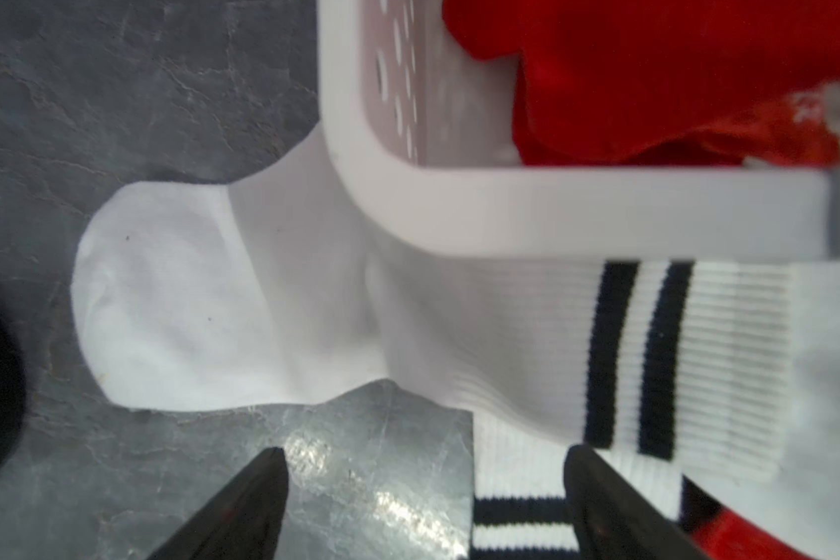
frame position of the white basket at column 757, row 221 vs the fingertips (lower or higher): higher
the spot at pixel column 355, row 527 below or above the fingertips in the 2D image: below
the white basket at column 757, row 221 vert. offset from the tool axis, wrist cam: up: 74 mm
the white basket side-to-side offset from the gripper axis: right: 44 mm
